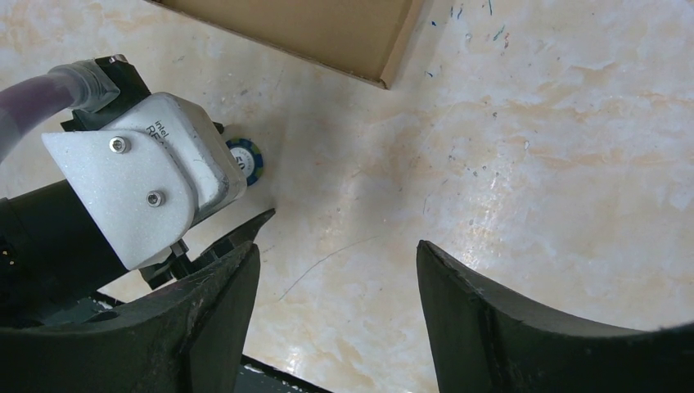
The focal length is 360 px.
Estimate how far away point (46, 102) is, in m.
0.129
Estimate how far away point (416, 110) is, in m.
0.256
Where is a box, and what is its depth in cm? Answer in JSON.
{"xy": [345, 34], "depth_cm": 25.5}
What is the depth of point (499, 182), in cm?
25.4
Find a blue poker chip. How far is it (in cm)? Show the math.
Position in the image: (244, 151)
Opposite edges: (238, 138), (259, 178)
Span in pixels = sqrt((259 - 238)^2 + (178 - 138)^2) = 45 px
True span: about 3.6 cm
Depth = focal length * true span / span in pixels = 360 * 3.6 / 45 = 28.8 cm
